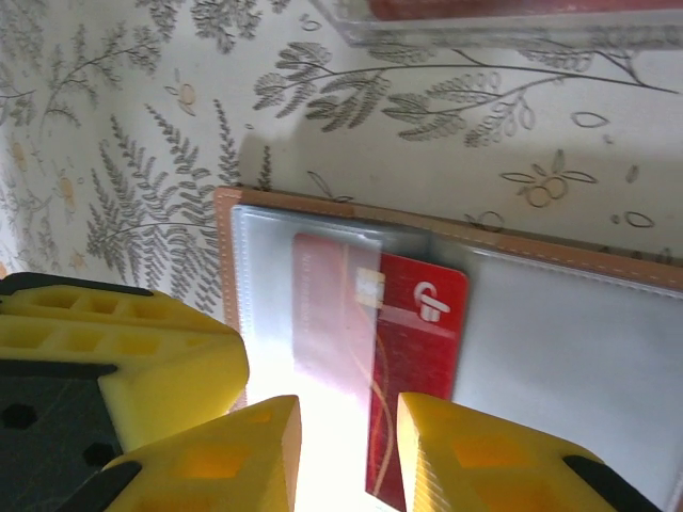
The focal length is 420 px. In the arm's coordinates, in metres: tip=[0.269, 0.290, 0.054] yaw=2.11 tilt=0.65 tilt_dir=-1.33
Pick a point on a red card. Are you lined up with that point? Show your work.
Red card: pixel (421, 319)
Where the gripper would land if lowered vertically: (406, 363)
Offset right in the picture ≈ 0.005 m
Offset up in the picture ≈ 0.014 m
Picture right, in the arm's axes = (cos(yaw), sin(yaw)) = (cos(2.11), sin(2.11)) = (-0.513, 0.858)
Picture up, in the arm's axes = (-sin(yaw), cos(yaw)) = (-0.858, -0.513)
Move = offset right · picture right + offset up · picture up = 0.005 · (-0.513, 0.858) + 0.014 · (-0.858, -0.513) = (-0.015, -0.003) m
Target = tip + move = (0.269, 0.290) + (-0.015, -0.003) = (0.254, 0.287) m
Distance to move = √((-0.015)² + (-0.003)²) = 0.015 m
Lined up (within 0.02 m)? 0.015 < 0.02, so yes
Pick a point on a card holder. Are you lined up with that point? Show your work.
Card holder: pixel (572, 352)
Where the gripper would land if lowered vertically: (406, 363)
Offset right in the picture ≈ 0.040 m
Offset up in the picture ≈ 0.014 m
Picture right, in the arm's axes = (cos(yaw), sin(yaw)) = (cos(2.11), sin(2.11)) = (-0.513, 0.858)
Picture up, in the arm's axes = (-sin(yaw), cos(yaw)) = (-0.858, -0.513)
Move = offset right · picture right + offset up · picture up = 0.040 · (-0.513, 0.858) + 0.014 · (-0.858, -0.513) = (-0.033, 0.027) m
Target = tip + move = (0.269, 0.290) + (-0.033, 0.027) = (0.236, 0.317) m
Distance to move = √((-0.033)² + 0.027²) = 0.043 m
Lined up (within 0.02 m)? 0.043 ≥ 0.02, so no
